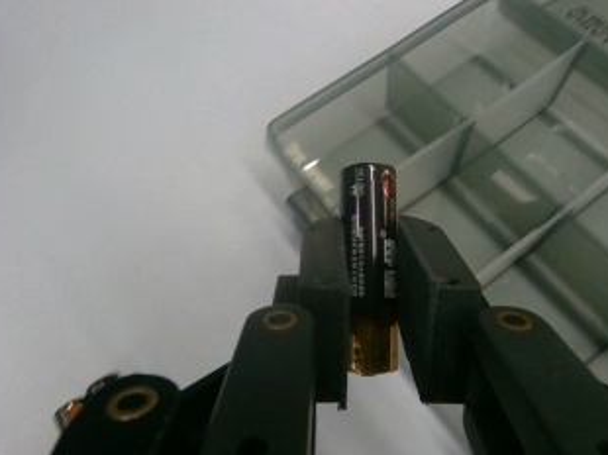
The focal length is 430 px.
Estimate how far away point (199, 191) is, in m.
0.212
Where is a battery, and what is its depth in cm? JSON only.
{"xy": [367, 179], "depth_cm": 9.7}
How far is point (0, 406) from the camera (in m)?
0.181
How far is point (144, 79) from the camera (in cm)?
24.3
